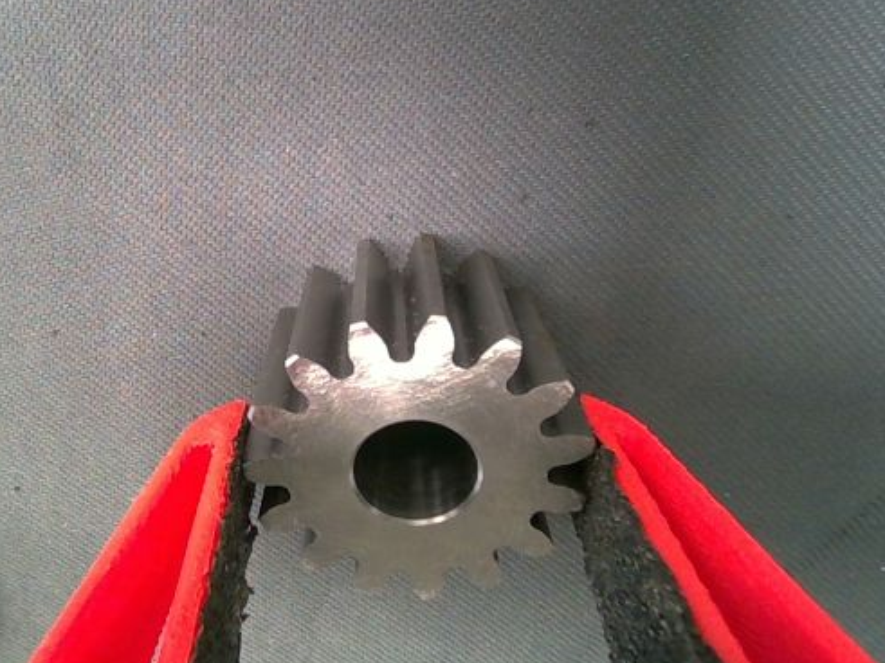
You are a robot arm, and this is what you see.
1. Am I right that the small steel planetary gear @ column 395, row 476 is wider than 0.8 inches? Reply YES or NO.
YES
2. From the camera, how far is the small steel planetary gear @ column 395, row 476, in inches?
3.5 inches
